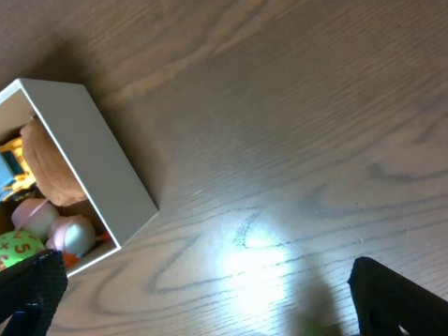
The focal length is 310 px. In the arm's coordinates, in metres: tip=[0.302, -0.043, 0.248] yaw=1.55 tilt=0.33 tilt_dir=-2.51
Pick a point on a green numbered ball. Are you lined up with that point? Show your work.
Green numbered ball: pixel (15, 246)
Spot straight below the gripper: (253, 159)
Gap right in the image ≈ -0.253 m
Gap up in the image ≈ -0.094 m
Image right, in the arm's axes = (cos(yaw), sin(yaw)) = (cos(1.55), sin(1.55)) = (0.021, 1.000)
Image up, in the arm's axes = (-sin(yaw), cos(yaw)) = (-1.000, 0.021)
Move = gap right × image right + gap up × image up = -0.253 × (0.021, 1.000) + (-0.094) × (-1.000, 0.021) = (0.089, -0.255) m
New position = tip + move = (0.302, -0.043) + (0.089, -0.255) = (0.391, -0.298) m
Length of the move = √(0.089² + (-0.255)²) = 0.270 m
Lined up (within 0.02 m)? 0.270 ≥ 0.02, so no
